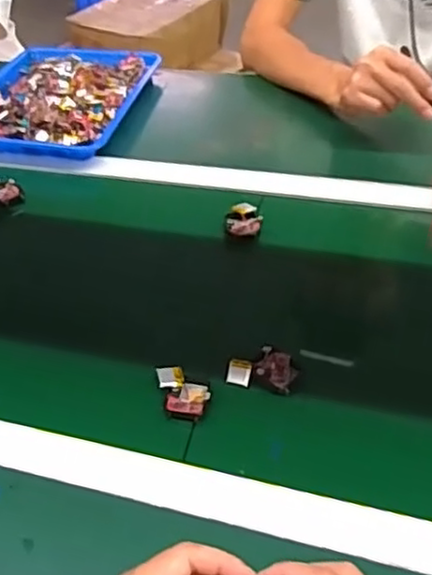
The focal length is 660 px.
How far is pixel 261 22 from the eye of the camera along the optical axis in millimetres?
1022

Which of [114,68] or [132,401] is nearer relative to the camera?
[132,401]

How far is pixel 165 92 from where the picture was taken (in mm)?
1022

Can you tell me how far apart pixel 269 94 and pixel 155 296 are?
47.5 centimetres

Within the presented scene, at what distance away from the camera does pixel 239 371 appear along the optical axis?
1.923 ft

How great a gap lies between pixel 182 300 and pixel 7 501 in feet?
2.85

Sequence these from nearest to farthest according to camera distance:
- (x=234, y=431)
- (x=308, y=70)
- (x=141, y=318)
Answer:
(x=234, y=431) < (x=308, y=70) < (x=141, y=318)

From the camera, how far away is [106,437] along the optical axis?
549mm

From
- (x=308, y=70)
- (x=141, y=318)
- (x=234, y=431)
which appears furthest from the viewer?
(x=141, y=318)

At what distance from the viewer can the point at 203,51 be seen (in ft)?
8.02

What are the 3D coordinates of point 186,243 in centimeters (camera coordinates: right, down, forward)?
(-6.5, -8.7, 131.6)

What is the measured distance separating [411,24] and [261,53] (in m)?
0.20

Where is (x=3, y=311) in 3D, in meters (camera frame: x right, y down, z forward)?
(-0.424, 0.047, 1.250)

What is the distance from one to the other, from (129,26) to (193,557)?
228.1 centimetres

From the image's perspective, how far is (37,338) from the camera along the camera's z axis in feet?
4.17

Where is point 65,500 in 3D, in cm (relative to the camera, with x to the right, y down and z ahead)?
(-11.7, 16.5, 48.9)

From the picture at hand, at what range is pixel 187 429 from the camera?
1.788ft

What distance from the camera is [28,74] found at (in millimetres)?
1001

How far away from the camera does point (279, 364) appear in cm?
58.9

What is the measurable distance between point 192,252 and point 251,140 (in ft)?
1.17

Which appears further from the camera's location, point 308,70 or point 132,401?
point 308,70

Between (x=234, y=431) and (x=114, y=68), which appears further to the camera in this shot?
(x=114, y=68)

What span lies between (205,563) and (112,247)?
955mm
